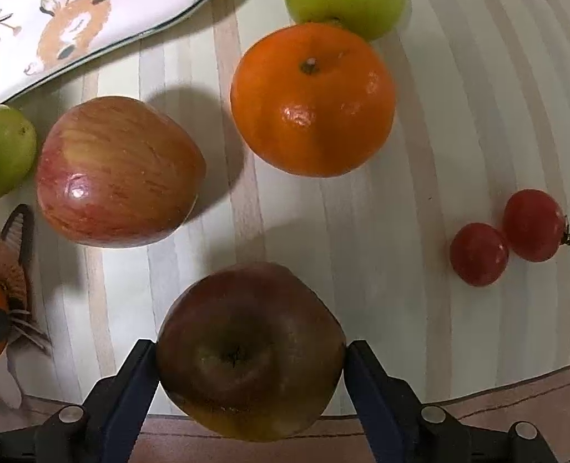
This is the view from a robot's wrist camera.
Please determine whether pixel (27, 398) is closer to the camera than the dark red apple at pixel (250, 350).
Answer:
no
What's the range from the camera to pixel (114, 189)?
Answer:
approximately 3.9 inches
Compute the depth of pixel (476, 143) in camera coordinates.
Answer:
approximately 5.6 inches
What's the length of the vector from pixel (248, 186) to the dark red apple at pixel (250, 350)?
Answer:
approximately 3.2 inches
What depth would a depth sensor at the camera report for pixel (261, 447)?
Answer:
approximately 5.7 inches
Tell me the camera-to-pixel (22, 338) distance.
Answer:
approximately 6.4 inches
